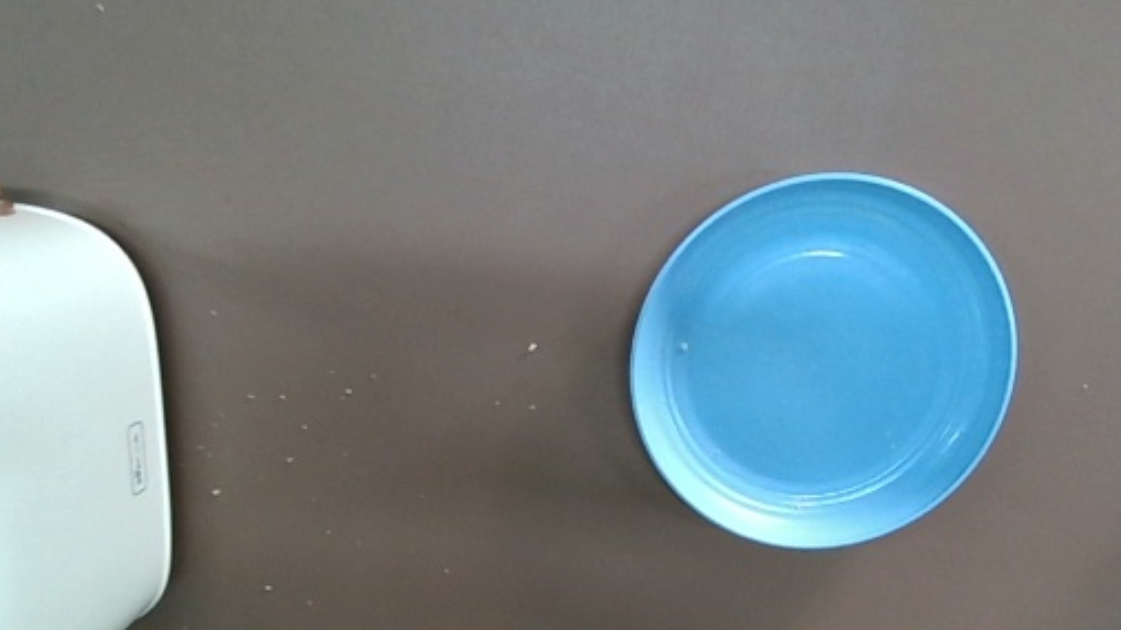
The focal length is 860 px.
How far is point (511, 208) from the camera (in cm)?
43.4
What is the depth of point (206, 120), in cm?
41.8
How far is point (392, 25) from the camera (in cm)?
40.6
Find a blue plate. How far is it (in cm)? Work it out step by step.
Location: (823, 363)
Endpoints: (684, 500), (962, 222)
Apparent size = √((962 − 684)² + (500 − 222)²) = 393 px
Actual size ≈ 19.7 cm
Distance = focal length × actual size ÷ apparent size = 860 × 19.7 ÷ 393 = 43.1 cm
